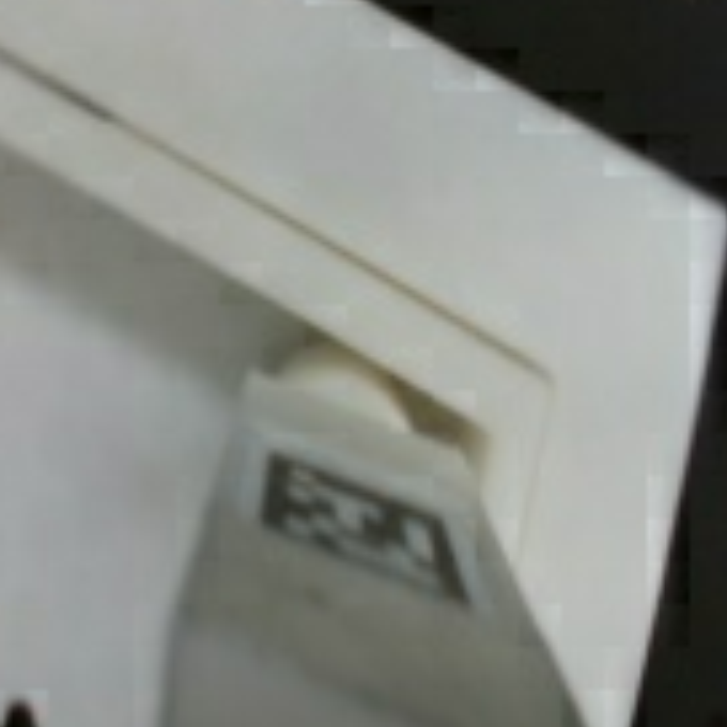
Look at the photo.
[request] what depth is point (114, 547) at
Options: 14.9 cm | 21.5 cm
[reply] 14.9 cm
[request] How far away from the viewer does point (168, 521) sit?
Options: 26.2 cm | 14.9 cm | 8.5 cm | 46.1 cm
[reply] 14.9 cm
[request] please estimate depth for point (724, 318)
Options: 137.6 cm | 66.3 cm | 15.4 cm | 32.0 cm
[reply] 15.4 cm
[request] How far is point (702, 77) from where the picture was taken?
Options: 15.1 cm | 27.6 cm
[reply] 15.1 cm
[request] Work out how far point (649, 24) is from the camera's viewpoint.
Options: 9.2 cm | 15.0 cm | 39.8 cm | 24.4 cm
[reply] 15.0 cm
